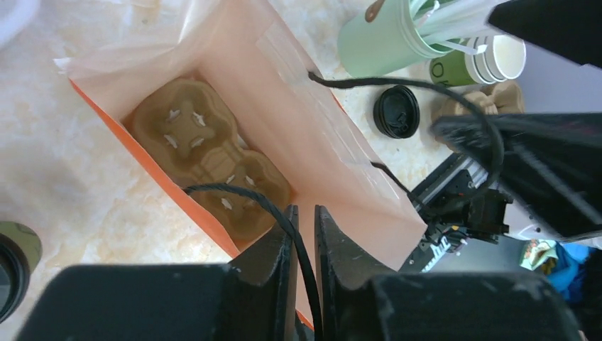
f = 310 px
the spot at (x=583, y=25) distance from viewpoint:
0.165 m
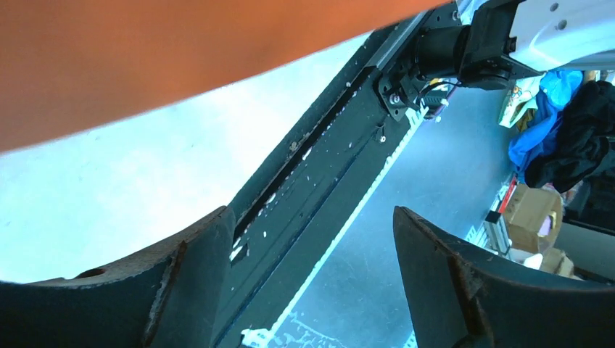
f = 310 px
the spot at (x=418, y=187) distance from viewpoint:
0.504 m
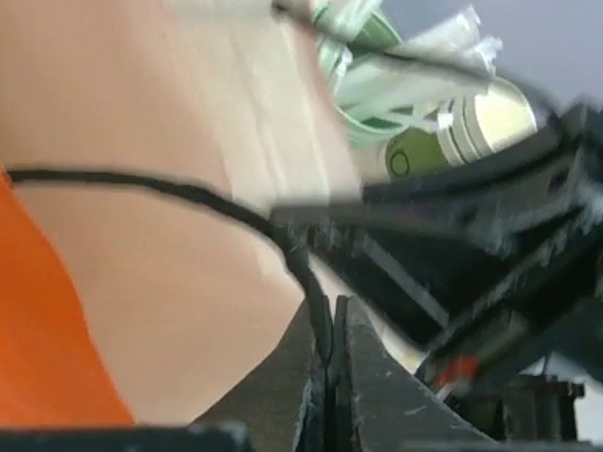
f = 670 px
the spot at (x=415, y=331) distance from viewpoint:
0.254 m
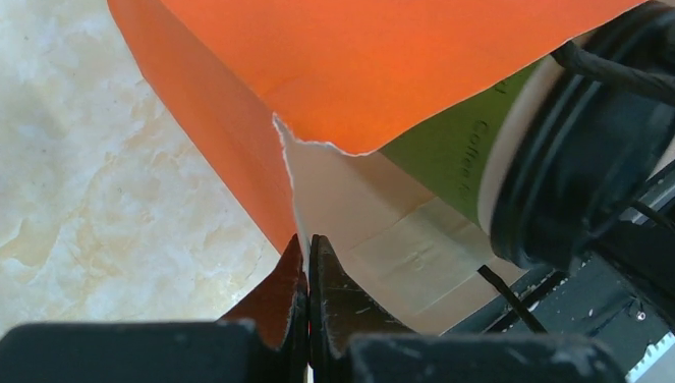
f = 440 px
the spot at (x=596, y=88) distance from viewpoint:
0.118 m
